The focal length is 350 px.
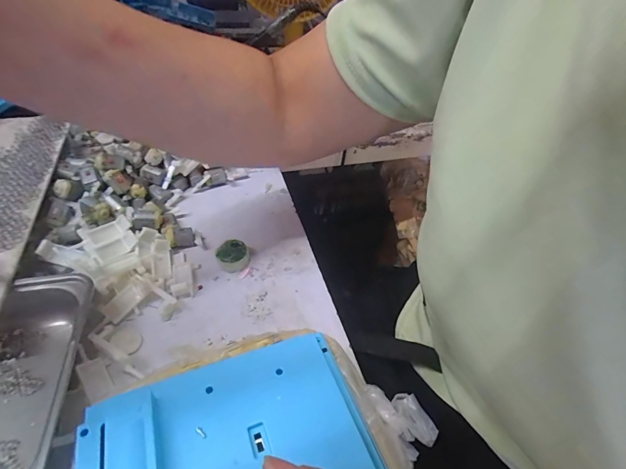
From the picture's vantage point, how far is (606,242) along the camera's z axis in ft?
0.53

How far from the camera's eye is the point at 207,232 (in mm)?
398

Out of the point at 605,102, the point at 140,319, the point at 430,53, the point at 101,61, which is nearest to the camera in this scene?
the point at 605,102

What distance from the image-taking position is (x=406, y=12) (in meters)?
0.21

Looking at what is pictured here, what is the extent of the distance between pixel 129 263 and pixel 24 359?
10.7 cm

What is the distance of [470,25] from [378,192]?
0.89 meters

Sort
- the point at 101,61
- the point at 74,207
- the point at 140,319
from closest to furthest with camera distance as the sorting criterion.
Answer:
1. the point at 101,61
2. the point at 140,319
3. the point at 74,207

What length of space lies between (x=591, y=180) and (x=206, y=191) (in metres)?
0.39

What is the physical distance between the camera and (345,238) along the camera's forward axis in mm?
1100

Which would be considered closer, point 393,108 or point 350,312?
point 393,108

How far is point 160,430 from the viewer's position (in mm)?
197

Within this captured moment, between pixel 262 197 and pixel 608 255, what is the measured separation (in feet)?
1.17

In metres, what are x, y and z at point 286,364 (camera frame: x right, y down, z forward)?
(-0.018, 0.087, 0.234)

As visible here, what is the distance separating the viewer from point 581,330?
167 mm

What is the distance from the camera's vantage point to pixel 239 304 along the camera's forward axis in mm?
334

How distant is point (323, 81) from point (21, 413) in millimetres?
324

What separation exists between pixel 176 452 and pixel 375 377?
0.695 feet

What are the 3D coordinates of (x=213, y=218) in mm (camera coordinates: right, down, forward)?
(-119, -19, 420)

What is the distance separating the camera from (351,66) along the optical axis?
0.24 m

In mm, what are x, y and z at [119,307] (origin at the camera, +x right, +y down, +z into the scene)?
(-173, 66, 312)

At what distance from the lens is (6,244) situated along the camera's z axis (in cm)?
29.9

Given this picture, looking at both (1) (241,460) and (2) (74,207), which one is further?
(2) (74,207)

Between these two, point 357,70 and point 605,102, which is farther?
point 357,70
